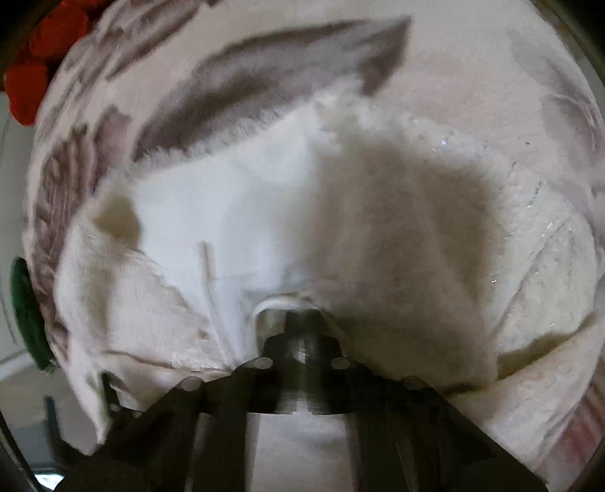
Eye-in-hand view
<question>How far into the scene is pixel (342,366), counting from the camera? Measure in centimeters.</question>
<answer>7.8 centimeters</answer>
